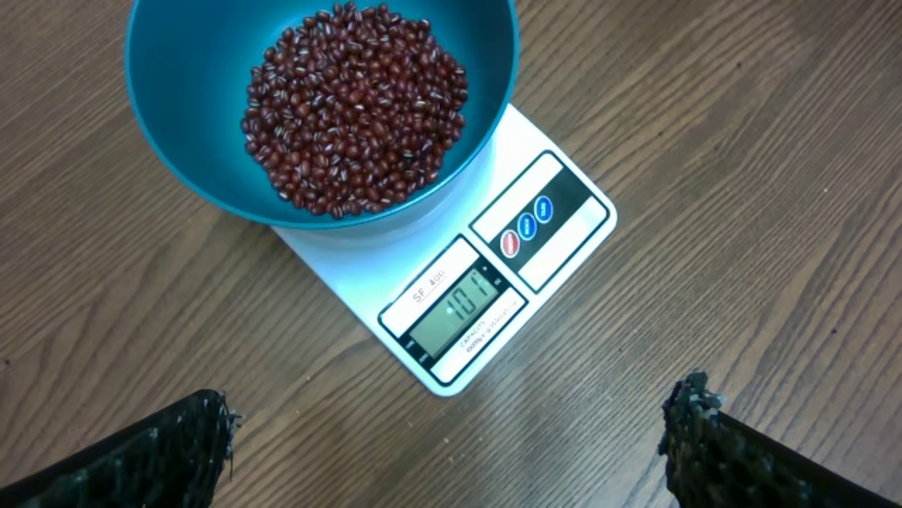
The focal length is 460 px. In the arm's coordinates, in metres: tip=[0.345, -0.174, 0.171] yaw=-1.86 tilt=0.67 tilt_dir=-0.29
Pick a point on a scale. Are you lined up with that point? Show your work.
Scale: at (448, 270)
Spot straight below the gripper: (449, 377)
Gap right in the picture ≈ -0.001 m
Gap up in the picture ≈ 0.058 m
Picture right, in the arm's axes = (cos(yaw), sin(yaw)) = (cos(-1.86), sin(-1.86)) = (-0.285, -0.958)
Picture up, in the arm's axes = (-sin(yaw), cos(yaw)) = (0.958, -0.285)
Move = gap right × picture right + gap up × picture up = -0.001 × (-0.285, -0.958) + 0.058 × (0.958, -0.285) = (0.056, -0.016) m
Target = tip + move = (0.345, -0.174) + (0.056, -0.016) = (0.401, -0.190) m
Distance to move = √(0.056² + (-0.016)²) = 0.058 m
Lined up (within 0.02 m)? 0.058 ≥ 0.02, so no
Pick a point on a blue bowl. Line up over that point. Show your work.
Blue bowl: at (199, 41)
Spot straight below the gripper: (449, 377)
Gap right in the picture ≈ -0.127 m
Gap up in the picture ≈ 0.165 m
Picture right, in the arm's axes = (cos(yaw), sin(yaw)) = (cos(-1.86), sin(-1.86)) = (-0.285, -0.958)
Picture up, in the arm's axes = (-sin(yaw), cos(yaw)) = (0.958, -0.285)
Move = gap right × picture right + gap up × picture up = -0.127 × (-0.285, -0.958) + 0.165 × (0.958, -0.285) = (0.194, 0.075) m
Target = tip + move = (0.345, -0.174) + (0.194, 0.075) = (0.539, -0.099) m
Distance to move = √(0.194² + 0.075²) = 0.208 m
Lined up already (within 0.02 m)? 0.208 ≥ 0.02, so no
